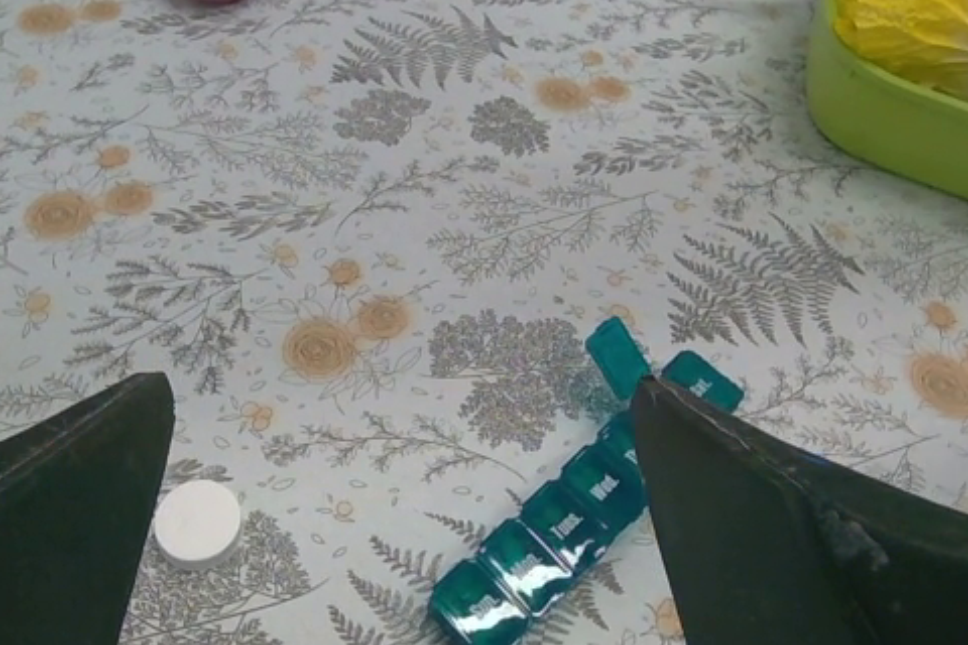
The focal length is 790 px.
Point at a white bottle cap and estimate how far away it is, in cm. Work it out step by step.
Location: (198, 514)
Endpoints: (164, 555), (230, 490)
Span in the image = √((230 - 164)² + (555 - 490)²) = 93 px
Physical span ≈ 4.0 cm
Distance = focal length · physical span / span in the image = 790 · 4.0 / 93 = 34.0 cm
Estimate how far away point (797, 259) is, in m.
0.510
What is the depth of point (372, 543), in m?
0.370
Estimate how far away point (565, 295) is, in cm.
47.2
